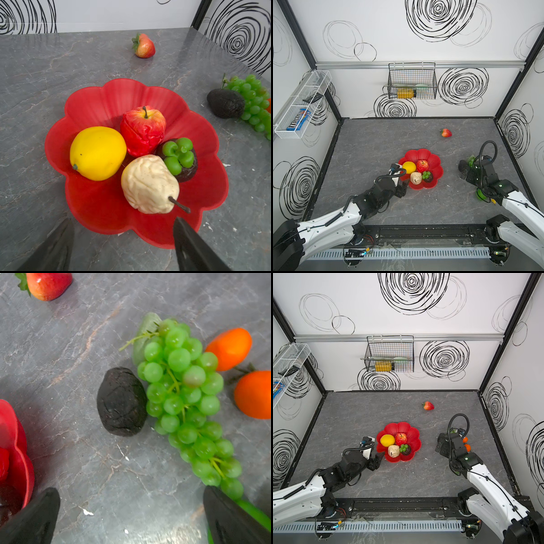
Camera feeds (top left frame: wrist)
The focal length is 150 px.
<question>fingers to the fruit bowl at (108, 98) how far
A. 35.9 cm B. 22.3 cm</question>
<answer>B. 22.3 cm</answer>
